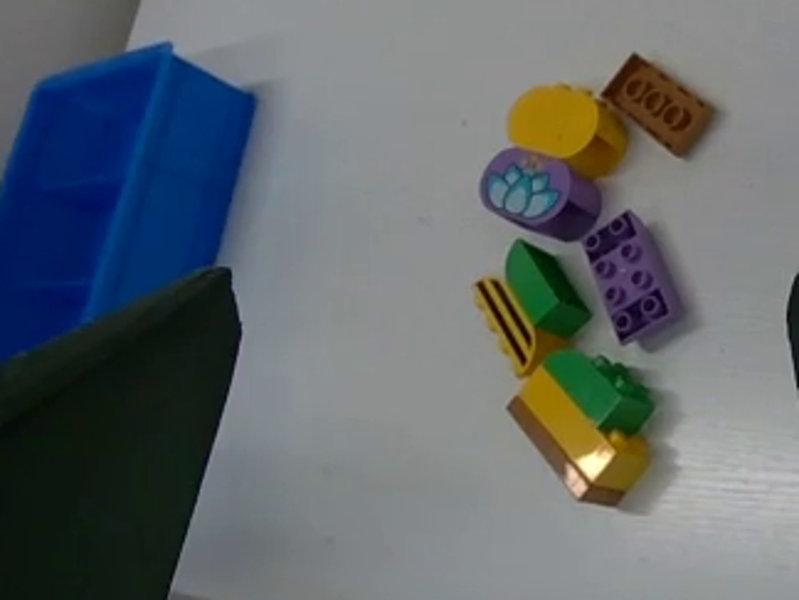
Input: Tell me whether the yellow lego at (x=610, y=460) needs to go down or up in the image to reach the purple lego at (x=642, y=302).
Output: up
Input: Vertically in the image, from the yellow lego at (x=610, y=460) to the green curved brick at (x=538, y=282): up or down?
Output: up
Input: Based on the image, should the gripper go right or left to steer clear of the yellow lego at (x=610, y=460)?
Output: left
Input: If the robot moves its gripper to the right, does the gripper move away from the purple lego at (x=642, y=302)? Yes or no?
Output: no
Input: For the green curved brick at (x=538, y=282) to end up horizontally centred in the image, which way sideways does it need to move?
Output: left
